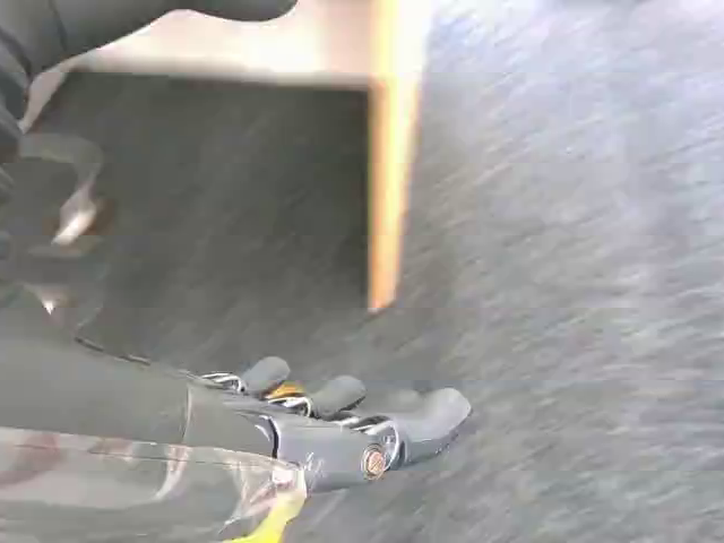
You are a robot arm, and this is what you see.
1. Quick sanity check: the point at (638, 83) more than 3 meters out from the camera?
Nope
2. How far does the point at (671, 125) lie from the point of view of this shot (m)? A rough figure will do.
About 1.2 meters
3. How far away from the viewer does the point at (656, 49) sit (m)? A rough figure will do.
About 1.4 meters
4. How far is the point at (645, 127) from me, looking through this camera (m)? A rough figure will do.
About 1.2 meters
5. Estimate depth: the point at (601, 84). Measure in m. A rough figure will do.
About 1.3 meters
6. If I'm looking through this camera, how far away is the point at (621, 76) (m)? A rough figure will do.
About 1.4 meters
